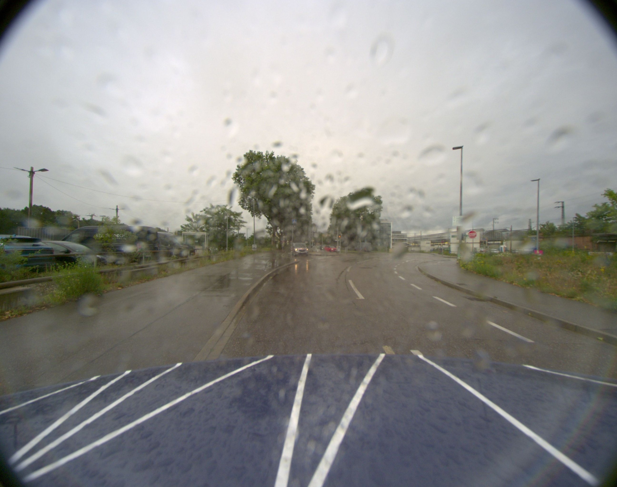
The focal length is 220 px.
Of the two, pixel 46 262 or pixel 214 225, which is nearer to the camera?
pixel 46 262

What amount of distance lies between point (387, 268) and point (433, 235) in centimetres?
6002

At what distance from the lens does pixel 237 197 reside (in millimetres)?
55510

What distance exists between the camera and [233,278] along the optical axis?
9410 millimetres

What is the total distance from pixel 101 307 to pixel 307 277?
23.0ft

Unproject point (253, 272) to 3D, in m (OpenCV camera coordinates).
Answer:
(-2.96, 1.38, 11.33)

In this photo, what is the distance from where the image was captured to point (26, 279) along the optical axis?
20.6 ft

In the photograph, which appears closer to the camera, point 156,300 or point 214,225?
point 156,300

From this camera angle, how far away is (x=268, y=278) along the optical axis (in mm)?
10058

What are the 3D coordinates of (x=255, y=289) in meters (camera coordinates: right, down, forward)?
(-1.82, 1.48, 7.27)

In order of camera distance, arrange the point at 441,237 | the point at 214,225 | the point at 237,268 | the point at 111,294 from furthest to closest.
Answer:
the point at 441,237, the point at 214,225, the point at 237,268, the point at 111,294

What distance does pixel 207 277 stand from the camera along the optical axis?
379 inches

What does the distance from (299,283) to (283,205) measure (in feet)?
126

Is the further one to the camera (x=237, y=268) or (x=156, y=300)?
(x=237, y=268)

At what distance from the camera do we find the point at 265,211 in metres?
56.9

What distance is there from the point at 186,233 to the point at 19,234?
553 inches

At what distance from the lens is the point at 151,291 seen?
6.74 m

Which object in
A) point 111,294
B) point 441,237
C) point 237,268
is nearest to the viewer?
point 111,294

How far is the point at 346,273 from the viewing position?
11447 mm

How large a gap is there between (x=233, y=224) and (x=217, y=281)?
19776mm

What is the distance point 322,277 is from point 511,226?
68.2m

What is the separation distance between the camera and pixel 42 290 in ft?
19.3

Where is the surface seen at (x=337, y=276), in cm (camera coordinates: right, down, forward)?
(134, 148, 1043)
